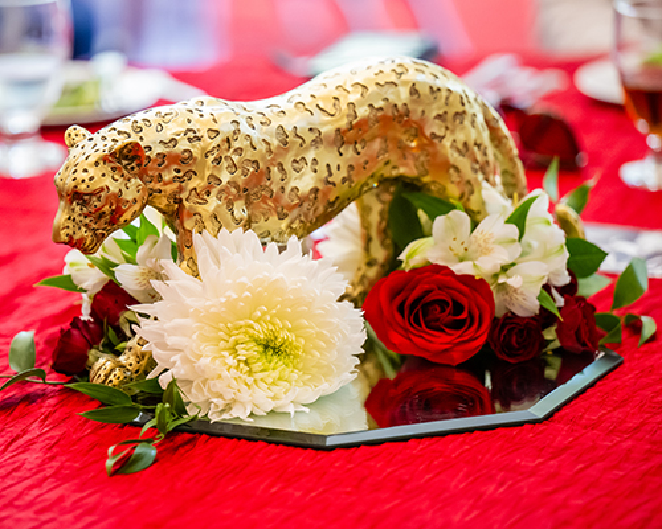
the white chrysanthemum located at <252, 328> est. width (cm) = 12.5
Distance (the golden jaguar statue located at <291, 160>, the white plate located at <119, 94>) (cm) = 55.1
